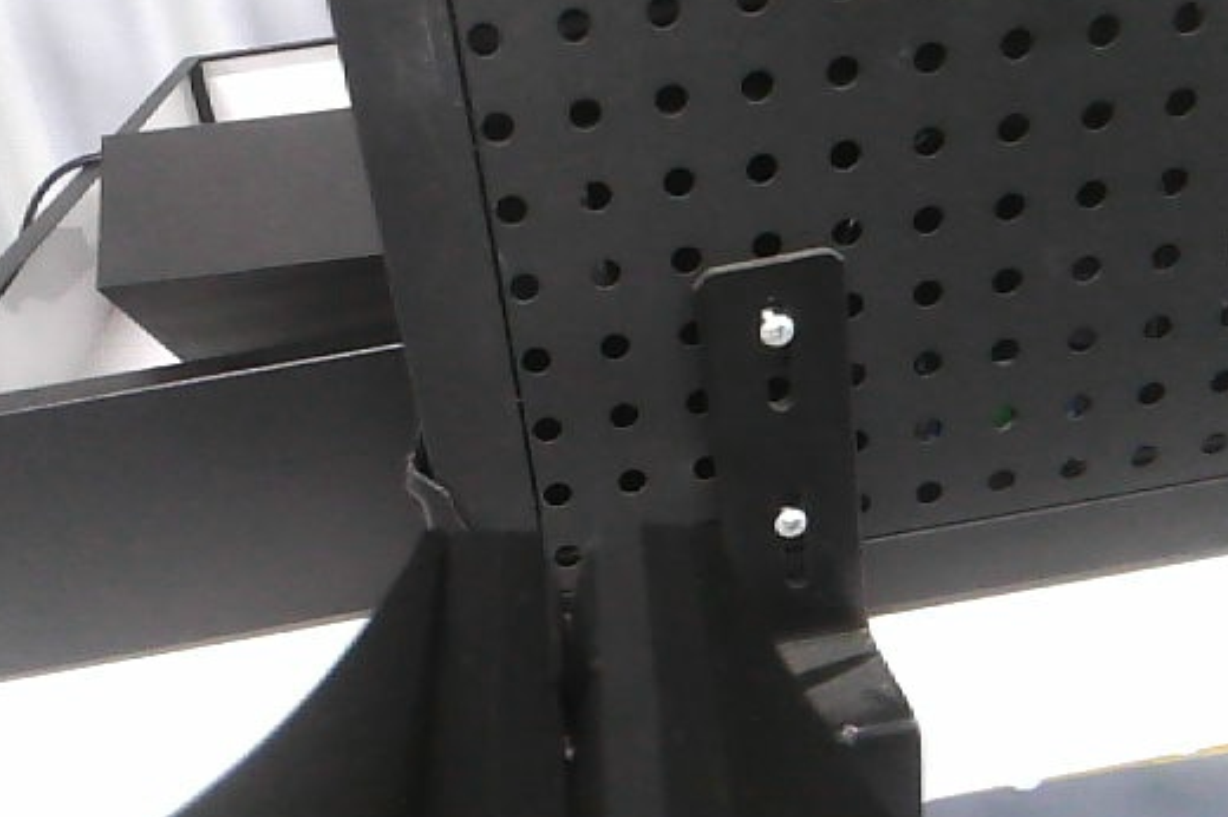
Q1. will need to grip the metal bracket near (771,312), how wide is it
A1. ~0.029 meters

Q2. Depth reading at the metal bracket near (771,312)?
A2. ~0.229 meters

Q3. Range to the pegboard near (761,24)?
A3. ~0.208 meters

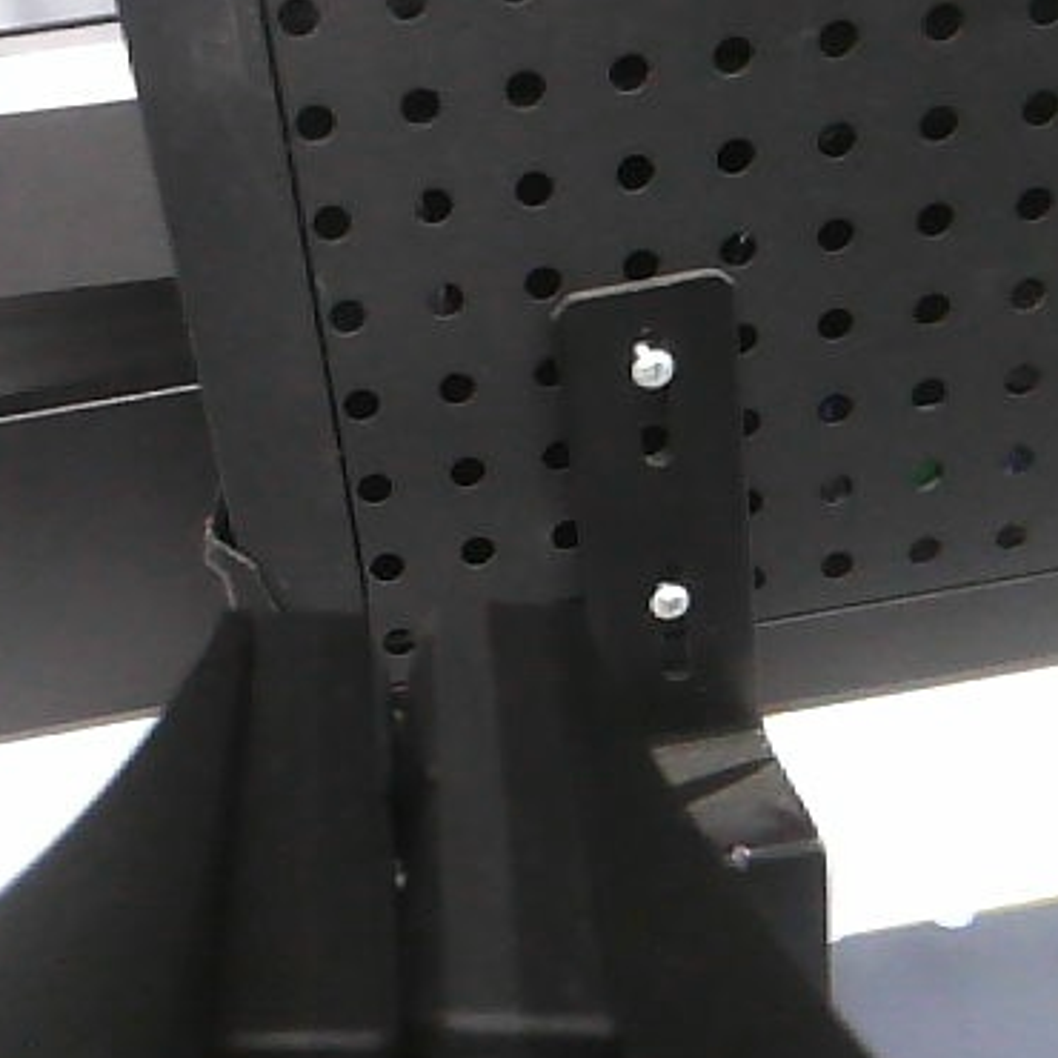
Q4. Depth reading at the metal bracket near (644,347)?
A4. ~0.229 meters

